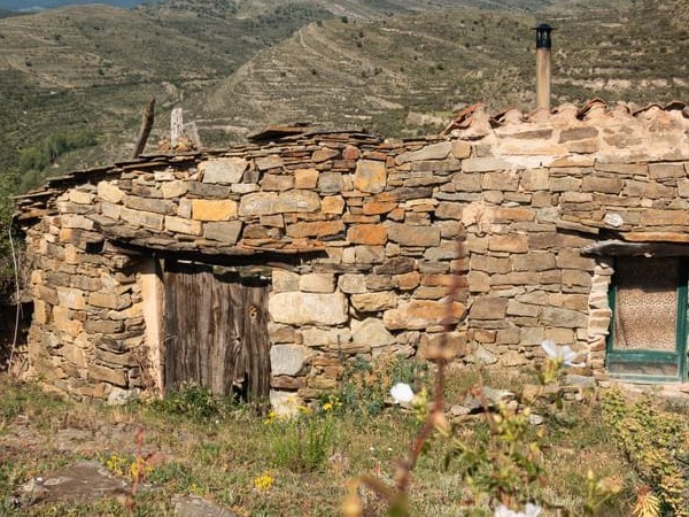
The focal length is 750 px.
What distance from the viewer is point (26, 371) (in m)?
9.08

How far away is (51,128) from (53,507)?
3560 cm

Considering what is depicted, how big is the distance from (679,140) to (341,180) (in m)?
3.14

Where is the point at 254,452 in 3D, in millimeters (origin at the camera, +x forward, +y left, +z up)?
(5903, 713, -1530)

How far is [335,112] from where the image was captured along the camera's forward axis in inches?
1099

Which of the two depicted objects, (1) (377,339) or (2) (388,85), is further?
(2) (388,85)

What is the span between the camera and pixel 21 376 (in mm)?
9042

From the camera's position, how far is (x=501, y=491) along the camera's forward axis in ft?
6.89

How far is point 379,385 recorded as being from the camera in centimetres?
715

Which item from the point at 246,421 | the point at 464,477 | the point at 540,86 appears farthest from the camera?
the point at 540,86

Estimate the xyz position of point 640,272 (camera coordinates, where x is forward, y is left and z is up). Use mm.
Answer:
(7516, -2915, -142)

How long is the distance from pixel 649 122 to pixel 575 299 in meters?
1.78

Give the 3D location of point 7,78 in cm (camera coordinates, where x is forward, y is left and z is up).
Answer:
(4653, 2127, 1134)

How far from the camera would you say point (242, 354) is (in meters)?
7.75

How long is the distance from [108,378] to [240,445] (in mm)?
2602

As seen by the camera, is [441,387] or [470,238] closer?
[441,387]

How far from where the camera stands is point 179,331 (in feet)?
26.1

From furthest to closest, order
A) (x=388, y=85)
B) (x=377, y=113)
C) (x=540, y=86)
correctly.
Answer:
(x=388, y=85) > (x=377, y=113) > (x=540, y=86)

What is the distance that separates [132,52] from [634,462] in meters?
64.0

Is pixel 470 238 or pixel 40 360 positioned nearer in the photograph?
pixel 470 238

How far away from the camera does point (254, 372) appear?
773 centimetres

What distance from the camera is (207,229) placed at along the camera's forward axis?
7.29 meters

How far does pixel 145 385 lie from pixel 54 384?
1.32 metres
